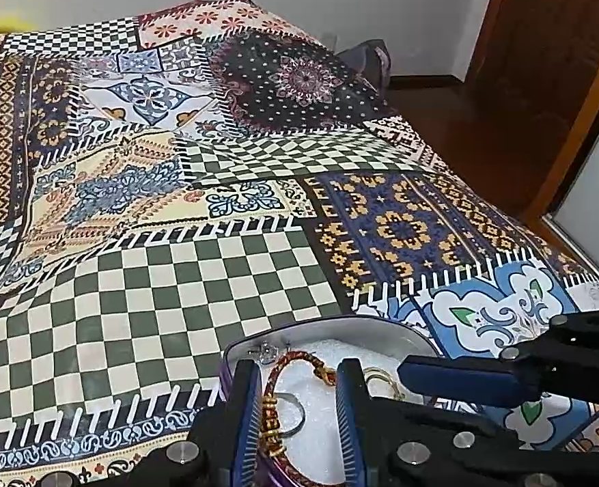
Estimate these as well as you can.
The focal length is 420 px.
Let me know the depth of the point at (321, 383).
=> Roughly 17.7 centimeters from the viewpoint.
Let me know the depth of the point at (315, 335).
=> Roughly 19.2 centimeters from the viewpoint.
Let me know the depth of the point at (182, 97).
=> Roughly 52.6 centimeters from the viewpoint.
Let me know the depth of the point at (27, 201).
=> Roughly 37.3 centimeters from the viewpoint.
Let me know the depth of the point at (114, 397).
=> Roughly 17.6 centimeters from the viewpoint.
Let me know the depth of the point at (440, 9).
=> Roughly 171.4 centimeters from the viewpoint.
